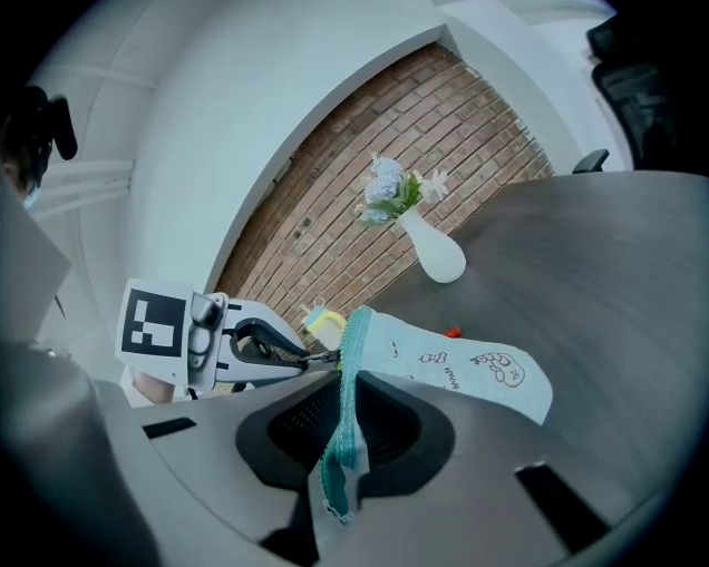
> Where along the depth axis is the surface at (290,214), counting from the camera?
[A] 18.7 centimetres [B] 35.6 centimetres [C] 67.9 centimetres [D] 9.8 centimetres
[C] 67.9 centimetres
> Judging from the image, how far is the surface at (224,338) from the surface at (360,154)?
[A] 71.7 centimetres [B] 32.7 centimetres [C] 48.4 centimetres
[A] 71.7 centimetres
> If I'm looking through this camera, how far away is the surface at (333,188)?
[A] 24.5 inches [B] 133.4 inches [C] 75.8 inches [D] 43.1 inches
[A] 24.5 inches
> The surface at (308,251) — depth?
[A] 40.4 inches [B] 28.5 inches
[B] 28.5 inches
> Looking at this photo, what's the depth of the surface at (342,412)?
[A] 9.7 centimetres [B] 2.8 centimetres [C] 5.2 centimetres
[A] 9.7 centimetres
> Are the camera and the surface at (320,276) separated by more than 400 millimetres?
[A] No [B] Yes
[B] Yes
